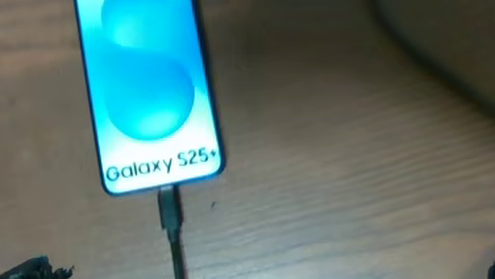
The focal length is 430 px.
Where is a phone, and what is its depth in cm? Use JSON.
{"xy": [156, 129], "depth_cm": 25.2}
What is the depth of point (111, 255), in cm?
25.7
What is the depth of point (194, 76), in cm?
25.7
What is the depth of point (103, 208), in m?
0.260
